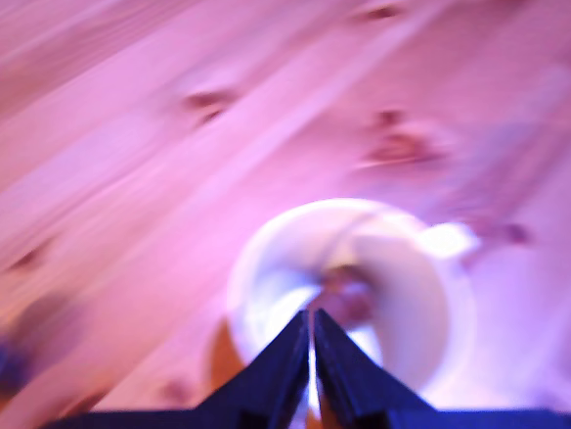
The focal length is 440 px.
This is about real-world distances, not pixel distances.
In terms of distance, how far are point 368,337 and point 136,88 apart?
0.735 ft

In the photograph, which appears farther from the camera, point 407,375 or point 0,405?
point 0,405

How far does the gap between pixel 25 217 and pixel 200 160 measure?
0.105 meters

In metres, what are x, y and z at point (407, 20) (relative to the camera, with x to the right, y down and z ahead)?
(0.094, -0.150, 0.346)

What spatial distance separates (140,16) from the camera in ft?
1.123

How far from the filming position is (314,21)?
13.55 inches

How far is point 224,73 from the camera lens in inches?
12.44

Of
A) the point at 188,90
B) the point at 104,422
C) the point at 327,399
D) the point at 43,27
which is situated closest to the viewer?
the point at 104,422

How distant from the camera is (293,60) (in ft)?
1.062

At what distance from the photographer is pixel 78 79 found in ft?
1.017

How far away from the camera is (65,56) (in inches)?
12.61

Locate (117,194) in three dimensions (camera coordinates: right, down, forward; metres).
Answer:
(-0.100, -0.012, 0.267)

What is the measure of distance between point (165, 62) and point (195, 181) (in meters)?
0.104

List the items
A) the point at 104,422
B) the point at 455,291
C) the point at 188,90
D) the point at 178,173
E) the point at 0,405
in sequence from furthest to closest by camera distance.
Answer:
1. the point at 188,90
2. the point at 178,173
3. the point at 0,405
4. the point at 455,291
5. the point at 104,422

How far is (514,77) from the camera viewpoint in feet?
1.046

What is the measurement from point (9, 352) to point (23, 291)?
3.3cm

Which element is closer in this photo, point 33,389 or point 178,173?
point 33,389

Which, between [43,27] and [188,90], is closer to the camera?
[188,90]

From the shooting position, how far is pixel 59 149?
11.11 inches

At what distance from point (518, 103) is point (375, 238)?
0.195 meters

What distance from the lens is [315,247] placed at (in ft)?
0.646

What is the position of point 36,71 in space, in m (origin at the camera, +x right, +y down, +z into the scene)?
(-0.173, -0.099, 0.313)

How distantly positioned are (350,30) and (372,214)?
0.216m
